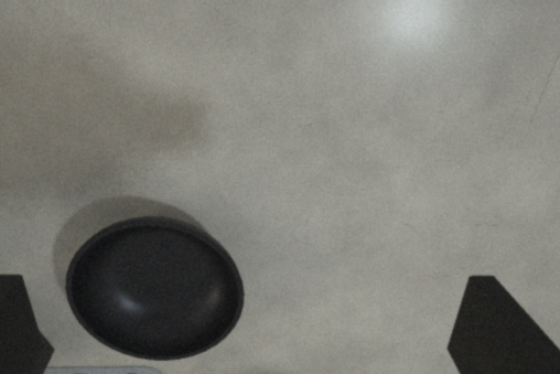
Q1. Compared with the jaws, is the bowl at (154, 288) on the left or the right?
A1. Left

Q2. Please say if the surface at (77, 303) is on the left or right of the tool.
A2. Left

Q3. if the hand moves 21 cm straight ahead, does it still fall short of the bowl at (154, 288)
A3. Nope

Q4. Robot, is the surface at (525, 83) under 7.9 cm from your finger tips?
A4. Nope

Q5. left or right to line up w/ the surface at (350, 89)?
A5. Right

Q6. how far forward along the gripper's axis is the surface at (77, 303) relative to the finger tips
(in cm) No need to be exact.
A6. Approx. 10 cm

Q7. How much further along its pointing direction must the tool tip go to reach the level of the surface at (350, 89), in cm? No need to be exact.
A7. Approx. 13 cm

